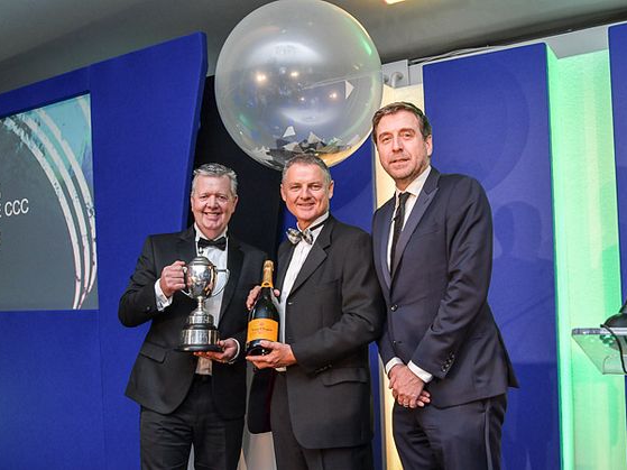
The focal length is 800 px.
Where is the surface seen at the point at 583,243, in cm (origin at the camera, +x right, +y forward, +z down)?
(127, 377, 4)

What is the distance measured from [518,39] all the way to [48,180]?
307 cm

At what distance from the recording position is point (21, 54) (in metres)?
6.03

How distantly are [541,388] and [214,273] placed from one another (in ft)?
5.60

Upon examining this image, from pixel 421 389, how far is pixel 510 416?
5.02 ft

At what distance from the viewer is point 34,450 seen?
5.17 meters

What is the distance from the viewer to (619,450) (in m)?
3.63

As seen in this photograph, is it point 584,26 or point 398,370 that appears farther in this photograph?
point 584,26

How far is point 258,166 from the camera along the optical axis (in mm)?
4079

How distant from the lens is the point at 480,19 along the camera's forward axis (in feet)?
14.6

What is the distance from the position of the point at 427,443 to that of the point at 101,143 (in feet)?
9.92

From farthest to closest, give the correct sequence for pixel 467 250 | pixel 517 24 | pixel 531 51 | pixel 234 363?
pixel 517 24
pixel 531 51
pixel 234 363
pixel 467 250

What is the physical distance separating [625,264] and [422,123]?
1374 mm

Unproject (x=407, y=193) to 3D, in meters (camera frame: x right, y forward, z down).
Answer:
(0.30, 2.59, -0.13)

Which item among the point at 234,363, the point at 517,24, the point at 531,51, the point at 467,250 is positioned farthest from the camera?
the point at 517,24

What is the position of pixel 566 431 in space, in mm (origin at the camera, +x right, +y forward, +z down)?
(1160, 3676, 899)

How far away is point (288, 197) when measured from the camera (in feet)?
9.06

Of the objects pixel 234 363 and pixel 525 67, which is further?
pixel 525 67

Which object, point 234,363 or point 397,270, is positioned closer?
point 397,270

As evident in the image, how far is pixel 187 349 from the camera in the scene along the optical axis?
2682 millimetres

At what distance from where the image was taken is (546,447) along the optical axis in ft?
11.8

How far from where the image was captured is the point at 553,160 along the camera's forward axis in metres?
3.66

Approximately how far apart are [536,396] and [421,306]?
4.84 feet
